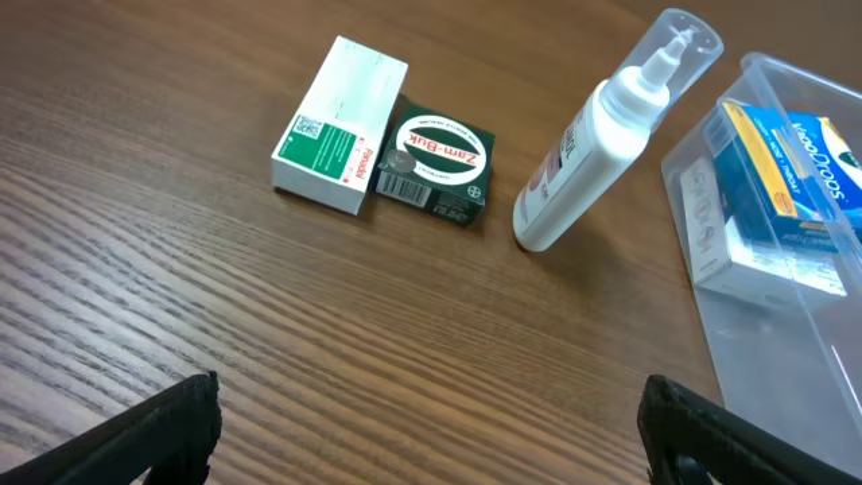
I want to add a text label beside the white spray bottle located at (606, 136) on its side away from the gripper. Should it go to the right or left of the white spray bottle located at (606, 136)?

Right.

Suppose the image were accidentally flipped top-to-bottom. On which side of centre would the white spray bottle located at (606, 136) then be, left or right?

Right.

